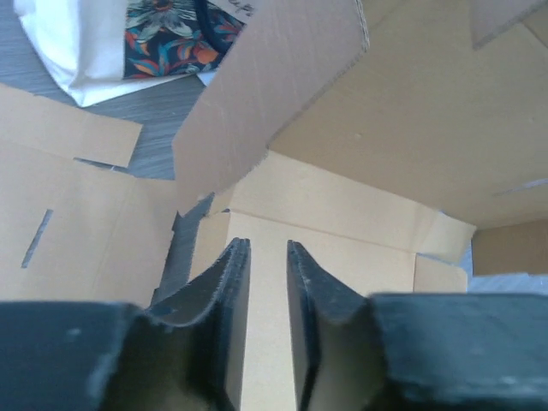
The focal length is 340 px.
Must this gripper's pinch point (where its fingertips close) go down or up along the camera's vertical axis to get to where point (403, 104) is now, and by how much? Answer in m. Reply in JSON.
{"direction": "up", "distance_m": 0.084}

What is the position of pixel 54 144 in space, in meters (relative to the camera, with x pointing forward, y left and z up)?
(0.354, 0.235, 0.067)

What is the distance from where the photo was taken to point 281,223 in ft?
1.007

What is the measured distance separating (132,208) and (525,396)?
14.55 inches

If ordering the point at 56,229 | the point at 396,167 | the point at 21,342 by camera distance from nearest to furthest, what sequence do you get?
1. the point at 21,342
2. the point at 396,167
3. the point at 56,229

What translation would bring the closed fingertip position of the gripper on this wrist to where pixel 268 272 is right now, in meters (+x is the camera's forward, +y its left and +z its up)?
(0.158, 0.002, -0.041)

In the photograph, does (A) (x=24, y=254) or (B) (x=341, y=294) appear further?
(A) (x=24, y=254)

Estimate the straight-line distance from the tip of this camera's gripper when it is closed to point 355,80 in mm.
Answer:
114

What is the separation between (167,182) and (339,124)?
0.216 meters

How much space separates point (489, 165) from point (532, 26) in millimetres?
152

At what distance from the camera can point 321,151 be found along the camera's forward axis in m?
0.283

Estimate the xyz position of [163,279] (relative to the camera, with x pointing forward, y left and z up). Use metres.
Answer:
(0.342, 0.114, -0.074)

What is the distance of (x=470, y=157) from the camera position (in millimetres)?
273

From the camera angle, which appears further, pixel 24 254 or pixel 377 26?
pixel 24 254

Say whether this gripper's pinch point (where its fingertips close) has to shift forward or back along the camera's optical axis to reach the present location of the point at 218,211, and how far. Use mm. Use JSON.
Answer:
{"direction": "forward", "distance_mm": 132}

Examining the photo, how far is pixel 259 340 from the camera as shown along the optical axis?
1.016ft

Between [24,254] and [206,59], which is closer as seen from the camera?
[24,254]

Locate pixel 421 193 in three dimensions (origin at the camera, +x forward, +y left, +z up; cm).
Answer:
(35.7, -15.6, 1.5)

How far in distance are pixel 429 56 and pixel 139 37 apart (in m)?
0.303

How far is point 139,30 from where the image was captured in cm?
34.5

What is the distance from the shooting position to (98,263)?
0.327m

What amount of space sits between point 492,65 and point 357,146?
0.365 feet

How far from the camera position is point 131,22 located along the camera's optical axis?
331 mm

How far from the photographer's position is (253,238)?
29.5 centimetres

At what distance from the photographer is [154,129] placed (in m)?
0.402

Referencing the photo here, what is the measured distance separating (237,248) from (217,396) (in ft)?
0.204

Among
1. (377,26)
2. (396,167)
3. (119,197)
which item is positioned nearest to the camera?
(377,26)
